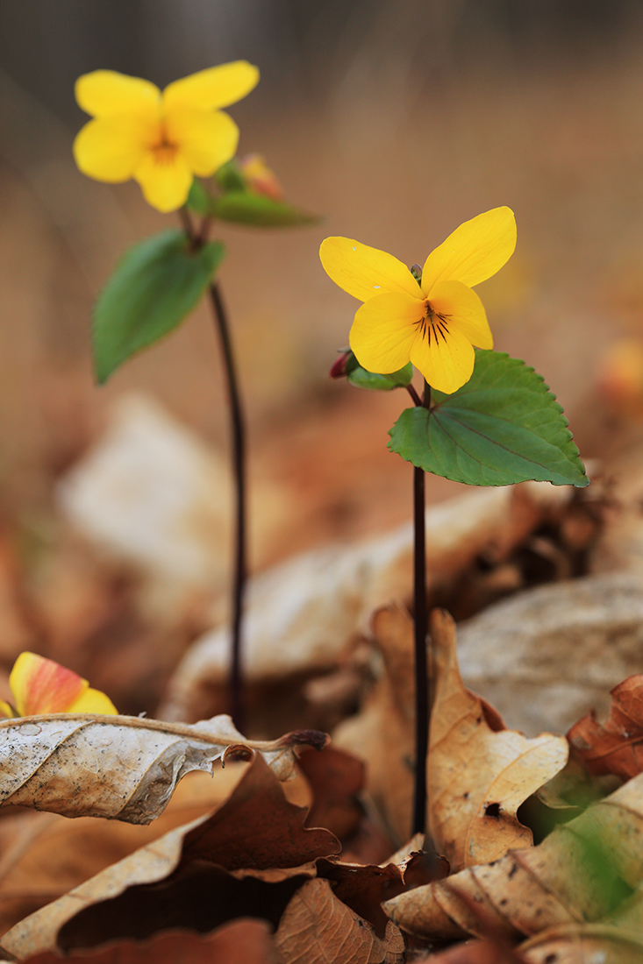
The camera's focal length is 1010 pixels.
<question>From the camera, how far is the green leaf seen at 492,429? I need it in metres. No need to be exact.</question>
<answer>0.10 meters.</answer>
<question>The yellow flower seen at 424,304 vs the viola orientalis plant seen at 189,249, which is nearer the lens?</question>
<answer>The yellow flower.</answer>
<question>Tell me if the curled dry leaf seen at 478,765 is beyond 0.05 meters from the camera. (Y/N)</question>
<answer>Y.</answer>
<question>Tell me the distance from the viewpoint to the surface at 220,822. I need it in metres. No need to be exact.</question>
<answer>0.09 meters.</answer>
<question>What distance is the surface at 376,588 from the camera at? I need it in metres. No need to be exact.</question>
<answer>0.17 meters.</answer>
<question>what's the real distance the yellow flower seen at 424,304 to the viola orientalis plant seen at 189,249
I need it in metres. No need to be exact.</question>
<answer>0.06 meters.</answer>
<question>What's the as-the-crow-flies distance from the curled dry leaf seen at 478,765 to the green leaf seen at 492,429? I need it in metres. No need to be exact.</question>
<answer>0.04 meters.</answer>
